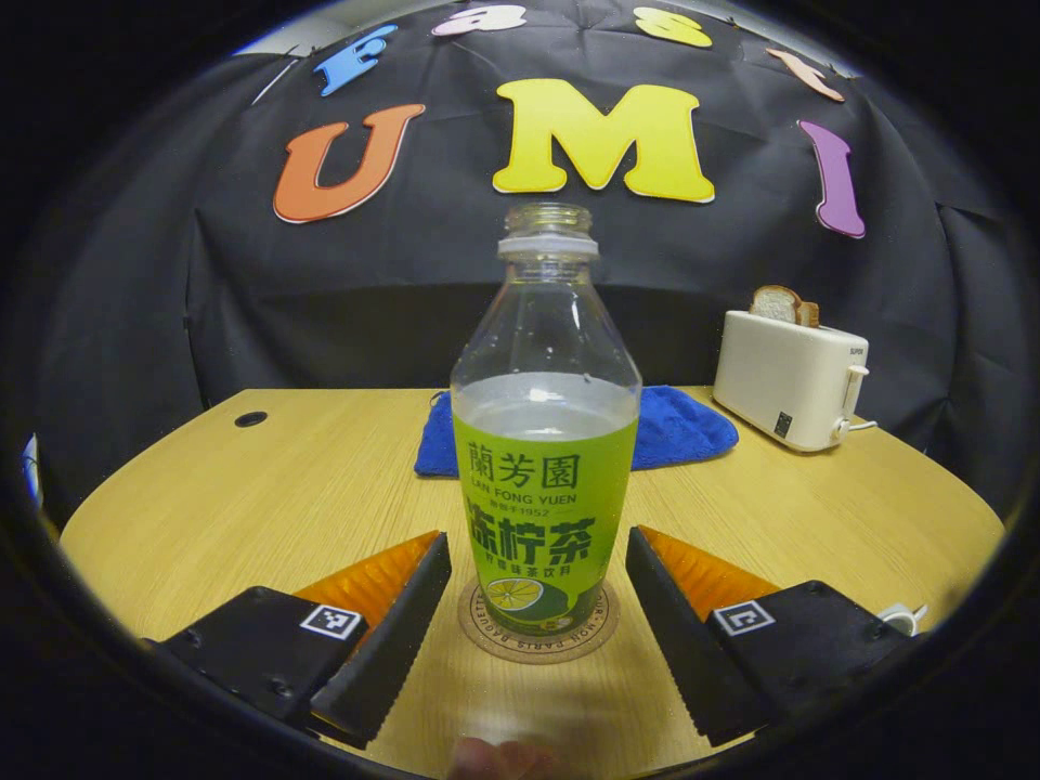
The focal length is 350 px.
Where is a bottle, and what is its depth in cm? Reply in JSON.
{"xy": [547, 377], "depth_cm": 8.8}
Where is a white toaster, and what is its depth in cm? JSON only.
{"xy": [792, 366], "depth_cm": 29.0}
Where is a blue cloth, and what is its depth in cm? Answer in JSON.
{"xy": [687, 434], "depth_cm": 31.9}
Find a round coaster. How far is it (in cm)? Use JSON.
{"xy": [557, 648], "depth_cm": 12.1}
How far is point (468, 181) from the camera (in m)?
0.39
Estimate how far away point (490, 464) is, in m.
0.09
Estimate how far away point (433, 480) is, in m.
0.28
